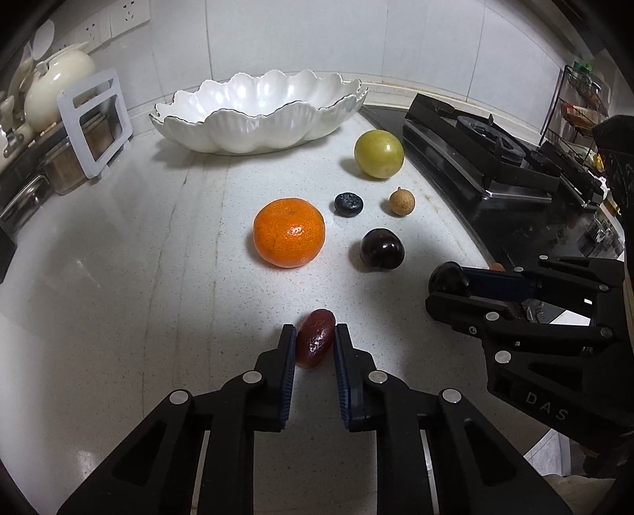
How far does the counter located at <119, 297> lie from the point of view of this shot? -> around 13.7cm
I want to know how far the point at <446, 201> is from the camera. -> around 20.9cm
Is the red date located at <315, 343> farther from the camera than the point at <313, 165>, or is it the other way around? -> the point at <313, 165>
Estimate how far from the lens the point at <294, 59> is. -> around 33.0cm
Could you estimate how far the point at <348, 285> is from the camera? -> around 15.0cm
Compare the depth of the point at <421, 155> and the point at <315, 431>. Which is farther? -> the point at <421, 155>
What distance is the point at <134, 374> from the camera at? -> around 10.7cm
